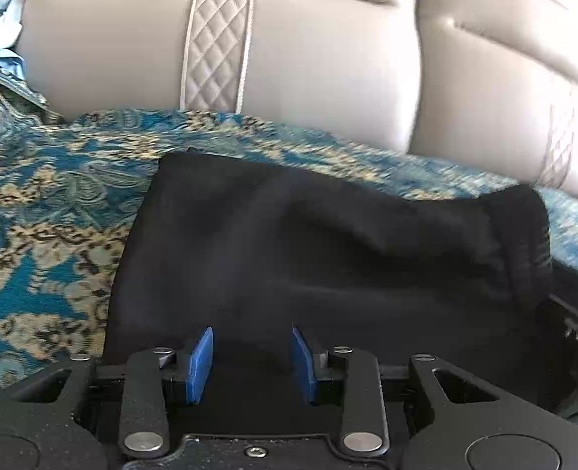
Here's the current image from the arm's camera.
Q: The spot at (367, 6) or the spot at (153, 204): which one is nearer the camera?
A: The spot at (153, 204), by the look of it.
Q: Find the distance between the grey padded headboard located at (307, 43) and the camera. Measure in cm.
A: Estimated at 50.7 cm.
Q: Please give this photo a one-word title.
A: Bedroom
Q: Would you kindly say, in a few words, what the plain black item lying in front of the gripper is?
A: A piece of black fabric
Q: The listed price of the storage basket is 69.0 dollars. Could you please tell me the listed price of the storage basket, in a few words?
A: 69.0 dollars
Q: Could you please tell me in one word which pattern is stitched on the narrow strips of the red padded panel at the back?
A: Diamonds (the panel is pale, not red)
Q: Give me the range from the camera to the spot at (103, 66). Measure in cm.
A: About 47.2 cm.
